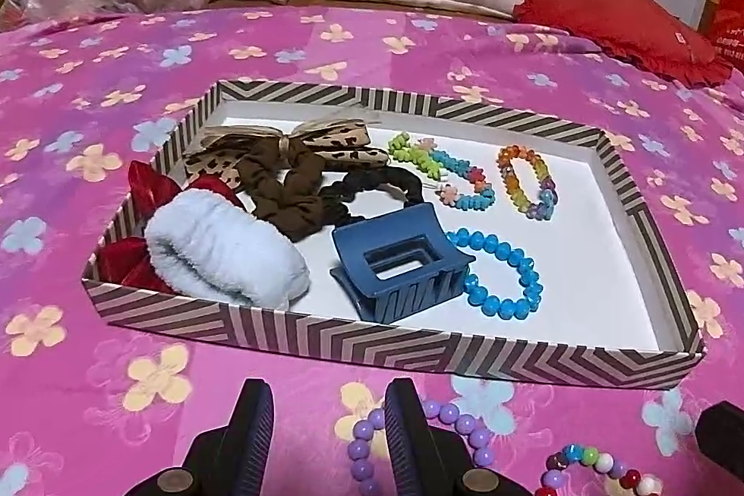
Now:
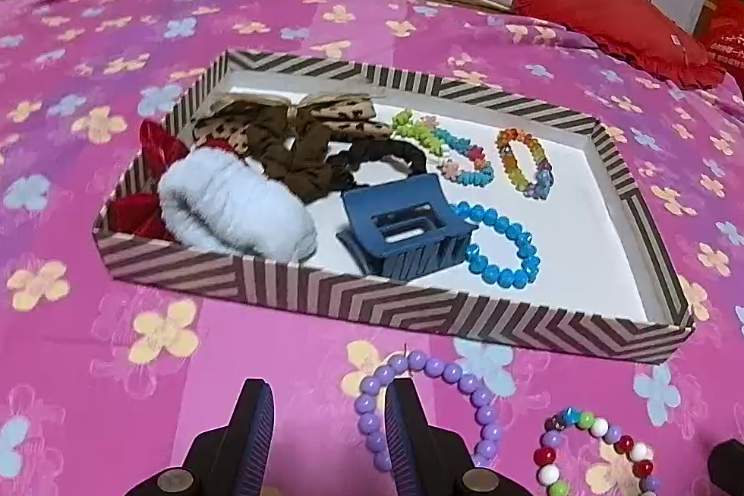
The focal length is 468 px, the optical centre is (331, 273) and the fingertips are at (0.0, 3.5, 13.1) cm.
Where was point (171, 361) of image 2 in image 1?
[165, 407]
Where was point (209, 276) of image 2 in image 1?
[198, 323]
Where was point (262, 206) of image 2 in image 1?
[249, 250]
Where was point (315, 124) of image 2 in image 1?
[308, 155]
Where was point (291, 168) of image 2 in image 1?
[282, 203]
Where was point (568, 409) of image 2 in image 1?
[571, 445]
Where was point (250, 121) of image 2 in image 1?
[243, 154]
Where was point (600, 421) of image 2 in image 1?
[605, 457]
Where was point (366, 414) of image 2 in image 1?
[359, 461]
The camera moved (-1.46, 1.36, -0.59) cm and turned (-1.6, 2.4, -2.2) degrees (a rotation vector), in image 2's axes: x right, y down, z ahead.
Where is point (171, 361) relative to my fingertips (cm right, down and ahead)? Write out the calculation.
Same point in image 1: (165, 407)
Lens distortion: too large to triangulate
Depth ~ 21.3 cm
Right of the camera ~ -7.7 cm
Down from the camera ~ 4.2 cm
Offset = (right, down, depth) - fingertips = (-7.7, 4.2, 21.3) - (0.0, 3.5, 13.1) = (-7.7, 0.7, 8.2) cm
Between the fingers? no
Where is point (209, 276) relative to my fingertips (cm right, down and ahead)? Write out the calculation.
Same point in image 1: (198, 323)
Lens distortion: small
Corrected for the turn = (198, 323) rotated by (1.6, -2.4, 2.2) degrees = (175, 305)
Shift in x = 175 - 209 = -34 px
Pixels from centre = 175 - 331 = -156 px
Depth = (focal length * move right - pixels from centre * move ahead) / shift = (468 * (-1.46) - (-156) * (-0.59)) / (-34) = (-683.28 - 92.04) / (-34) = -775.32 / (-34) = 22.8 cm
Right of the camera ~ -6.1 cm
Down from the camera ~ 0.2 cm
Offset = (right, down, depth) - fingertips = (-6.1, 0.2, 22.8) - (0.0, 3.5, 13.1) = (-6.1, -3.3, 9.7) cm
Between the fingers? no
